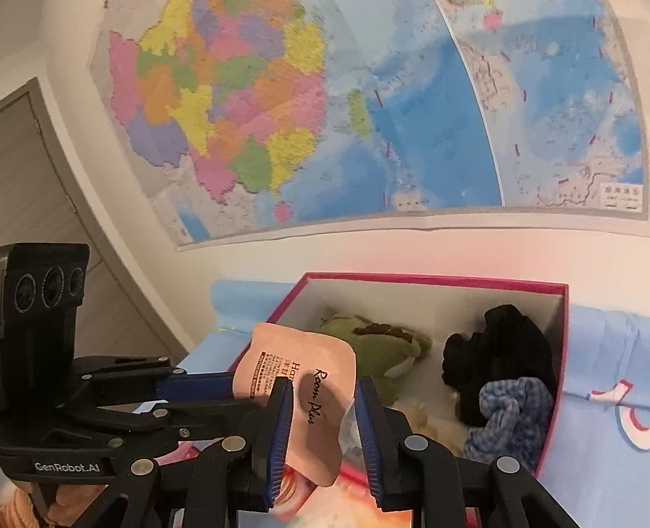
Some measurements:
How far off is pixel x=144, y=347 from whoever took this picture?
131.2 cm

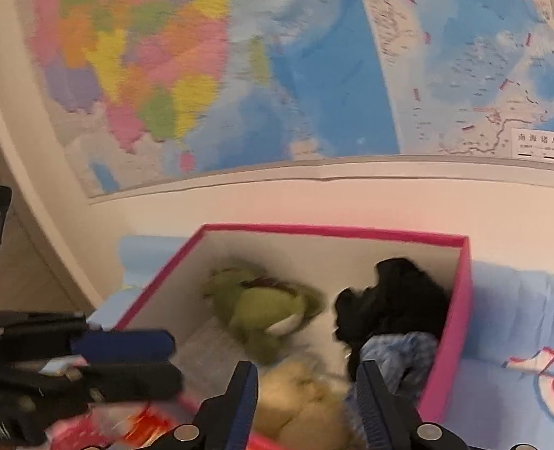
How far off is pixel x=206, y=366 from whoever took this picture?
29.0 cm

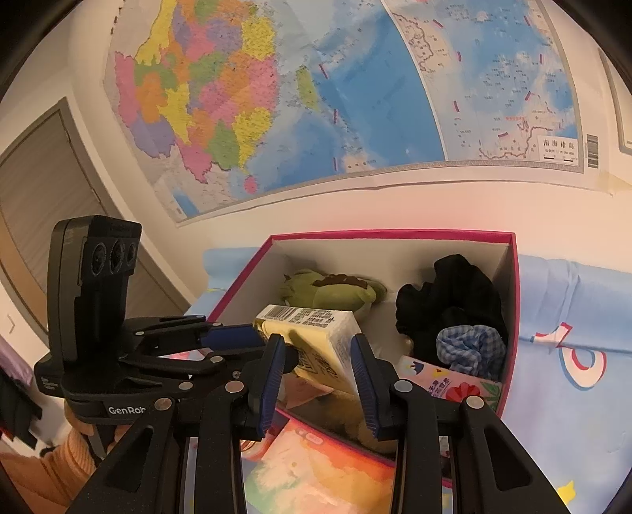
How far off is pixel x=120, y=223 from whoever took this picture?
11.3 cm

